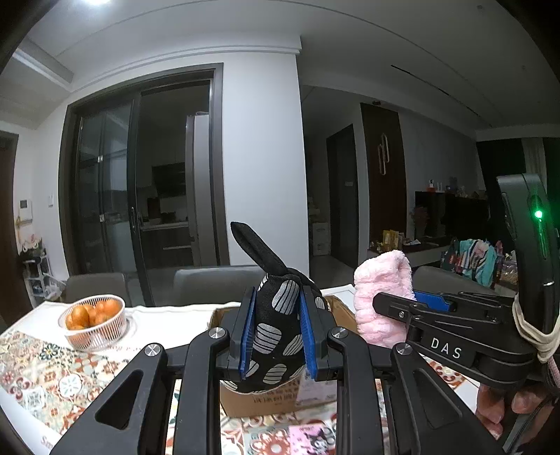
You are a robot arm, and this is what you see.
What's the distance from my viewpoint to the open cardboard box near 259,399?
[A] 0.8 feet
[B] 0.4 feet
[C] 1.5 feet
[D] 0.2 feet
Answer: [A]
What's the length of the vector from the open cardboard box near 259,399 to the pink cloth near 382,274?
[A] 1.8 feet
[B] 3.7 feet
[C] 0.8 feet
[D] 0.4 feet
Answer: [C]
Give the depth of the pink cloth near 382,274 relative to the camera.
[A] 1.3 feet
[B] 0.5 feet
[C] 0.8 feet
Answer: [B]
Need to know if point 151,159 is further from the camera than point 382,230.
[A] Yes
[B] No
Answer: [A]
